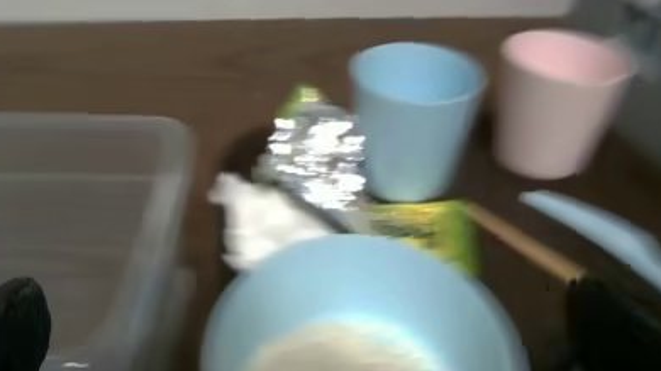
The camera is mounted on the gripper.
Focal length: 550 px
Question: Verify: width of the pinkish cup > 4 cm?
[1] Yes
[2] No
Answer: 1

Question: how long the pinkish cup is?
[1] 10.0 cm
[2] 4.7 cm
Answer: 1

